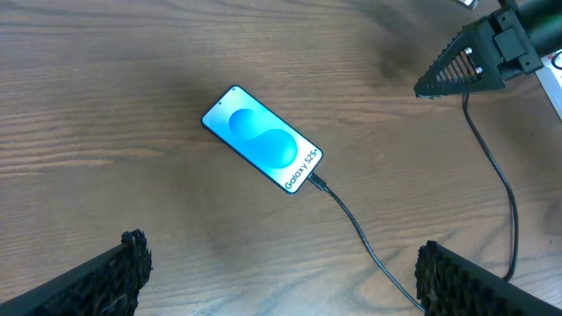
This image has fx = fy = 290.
Q1. remaining fingertip advance to the phone seen at <284, 154>? Answer in cm.
A1. 26.5 centimeters

